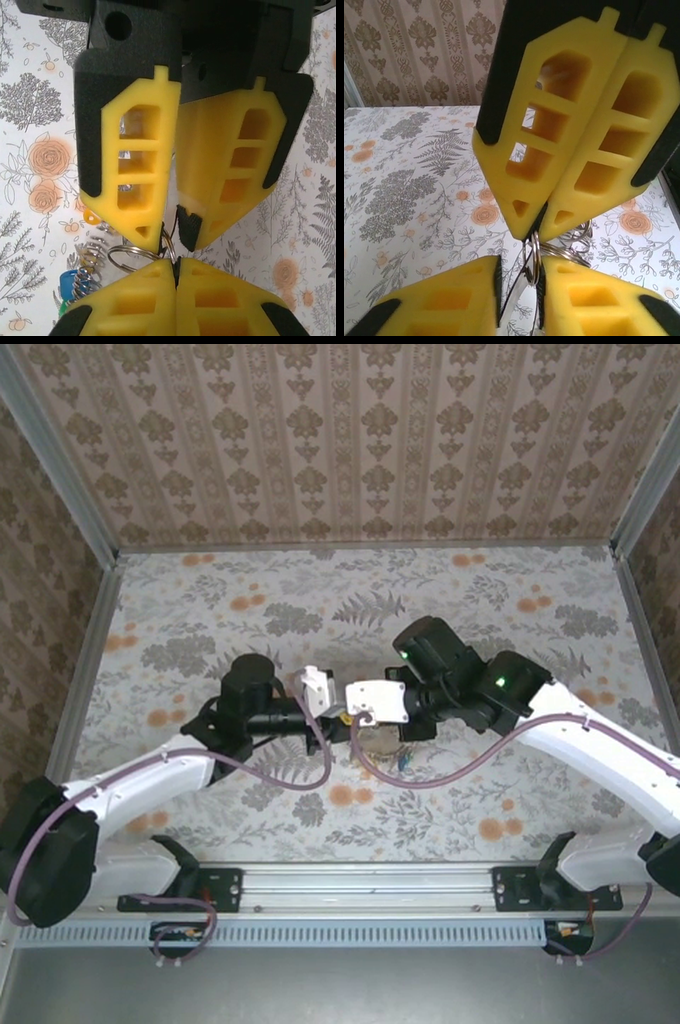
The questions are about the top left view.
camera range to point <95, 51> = 62 mm
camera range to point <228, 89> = 80 mm
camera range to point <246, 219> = 362 mm
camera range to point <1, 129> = 268 mm
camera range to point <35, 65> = 285 mm
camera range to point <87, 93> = 64 mm
